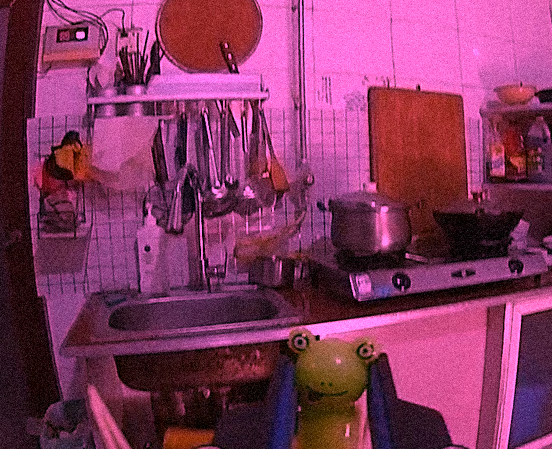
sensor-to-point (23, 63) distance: 143 cm
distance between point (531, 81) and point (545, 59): 17 cm
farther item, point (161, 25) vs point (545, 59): point (545, 59)
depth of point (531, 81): 196 cm
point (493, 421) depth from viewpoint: 133 cm
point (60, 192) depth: 137 cm
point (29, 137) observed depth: 145 cm
